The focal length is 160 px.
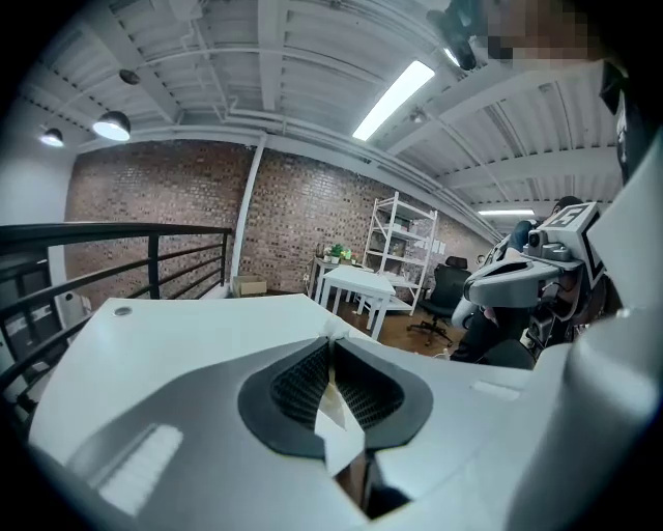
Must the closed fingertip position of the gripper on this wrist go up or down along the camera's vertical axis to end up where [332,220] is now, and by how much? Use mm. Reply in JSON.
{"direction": "up", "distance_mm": 727}

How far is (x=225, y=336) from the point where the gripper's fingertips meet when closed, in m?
0.414

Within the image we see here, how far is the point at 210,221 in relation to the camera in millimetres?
2022

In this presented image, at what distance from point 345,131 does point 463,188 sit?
310.3 cm

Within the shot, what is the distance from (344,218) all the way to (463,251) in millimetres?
4194

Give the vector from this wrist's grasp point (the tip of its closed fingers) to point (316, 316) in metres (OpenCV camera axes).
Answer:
(-0.065, 0.167, 0.470)

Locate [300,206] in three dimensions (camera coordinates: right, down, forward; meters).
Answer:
(-0.492, -0.856, 2.434)

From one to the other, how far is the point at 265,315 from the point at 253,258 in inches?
82.84

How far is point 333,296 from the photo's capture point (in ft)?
9.447

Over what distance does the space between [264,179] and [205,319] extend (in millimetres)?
2393

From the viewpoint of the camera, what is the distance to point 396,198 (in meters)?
2.234

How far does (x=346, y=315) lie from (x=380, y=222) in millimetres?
1833

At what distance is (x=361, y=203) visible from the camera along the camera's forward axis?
2738 mm

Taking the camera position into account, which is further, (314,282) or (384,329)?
(314,282)

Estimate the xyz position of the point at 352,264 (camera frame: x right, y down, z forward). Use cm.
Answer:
(32.4, 7.9, 235.7)

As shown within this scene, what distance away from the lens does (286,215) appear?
7.837 feet

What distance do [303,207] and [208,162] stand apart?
1715 millimetres

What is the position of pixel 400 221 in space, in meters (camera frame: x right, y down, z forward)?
(1.096, -0.610, 2.333)

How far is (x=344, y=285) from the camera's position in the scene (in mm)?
1291

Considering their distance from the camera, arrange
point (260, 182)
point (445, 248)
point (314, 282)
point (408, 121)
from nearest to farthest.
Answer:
point (408, 121) < point (260, 182) < point (314, 282) < point (445, 248)

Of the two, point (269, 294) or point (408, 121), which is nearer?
point (408, 121)

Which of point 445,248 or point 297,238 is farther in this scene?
point 445,248

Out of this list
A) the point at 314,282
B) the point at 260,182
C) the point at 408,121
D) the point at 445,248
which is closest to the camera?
the point at 408,121

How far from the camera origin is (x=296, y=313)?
1.901 feet

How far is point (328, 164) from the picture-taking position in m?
2.442

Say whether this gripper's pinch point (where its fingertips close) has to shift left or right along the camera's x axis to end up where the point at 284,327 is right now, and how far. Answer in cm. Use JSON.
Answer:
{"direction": "left", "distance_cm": 16.0}

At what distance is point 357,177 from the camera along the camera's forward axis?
8.654 feet
